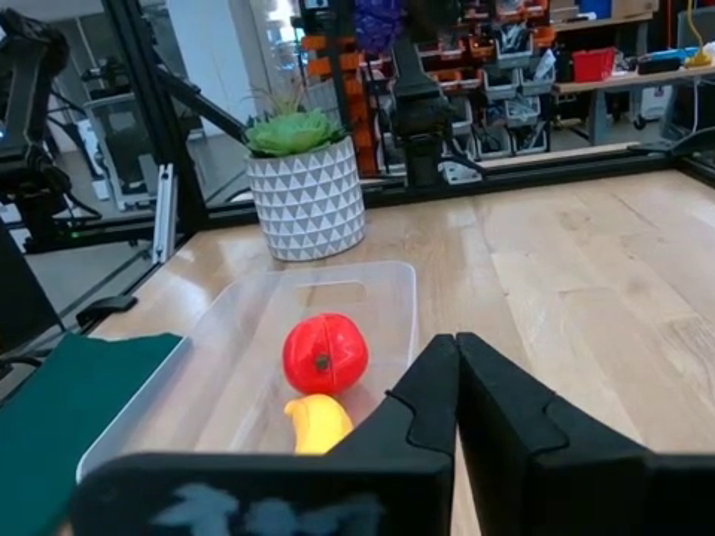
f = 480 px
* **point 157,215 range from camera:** 0.709 m
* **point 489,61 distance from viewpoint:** 2.105 m
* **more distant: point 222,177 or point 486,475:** point 222,177
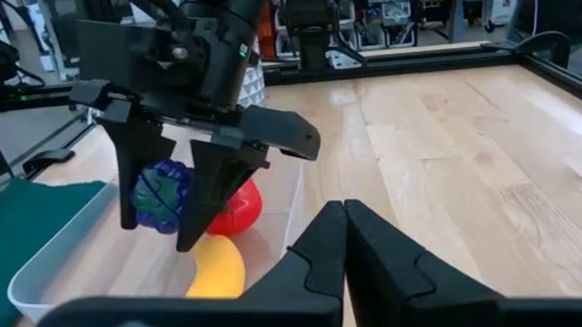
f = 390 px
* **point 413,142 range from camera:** 0.464 m
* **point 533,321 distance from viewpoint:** 0.034 m
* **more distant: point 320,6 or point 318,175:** point 320,6
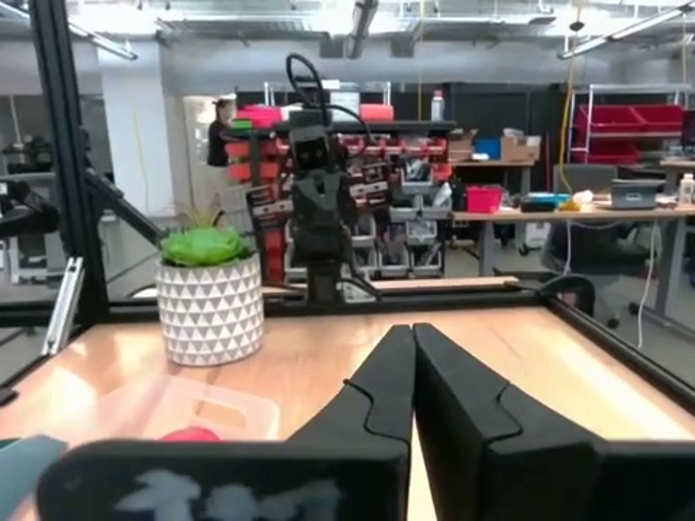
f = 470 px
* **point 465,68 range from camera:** 4.697 m
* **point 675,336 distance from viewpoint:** 2.649 m
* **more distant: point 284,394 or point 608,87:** point 608,87
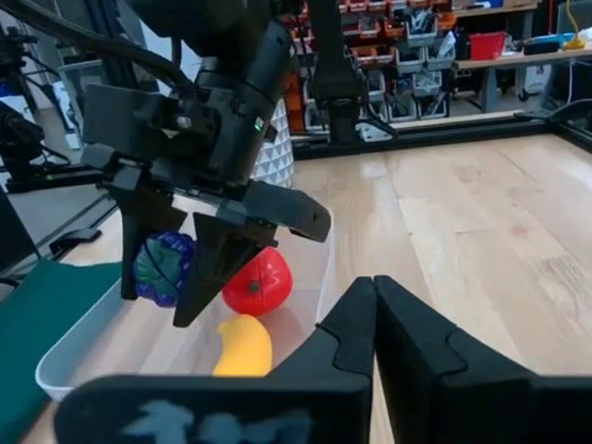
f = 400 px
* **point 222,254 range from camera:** 0.253 m
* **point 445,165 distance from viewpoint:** 0.590 m
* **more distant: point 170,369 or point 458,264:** point 458,264
